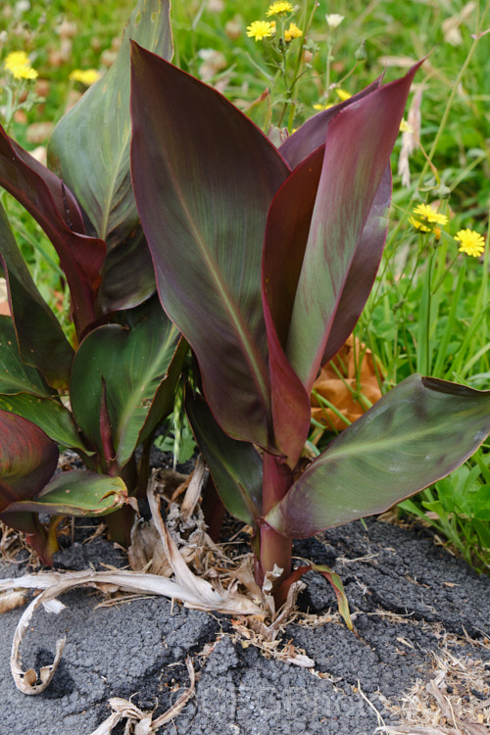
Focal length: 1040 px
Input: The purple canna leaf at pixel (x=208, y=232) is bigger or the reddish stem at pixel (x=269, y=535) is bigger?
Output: The purple canna leaf
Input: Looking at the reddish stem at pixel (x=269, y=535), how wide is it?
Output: About 2.6 cm
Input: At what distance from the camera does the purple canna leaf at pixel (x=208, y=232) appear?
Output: About 80.4 cm
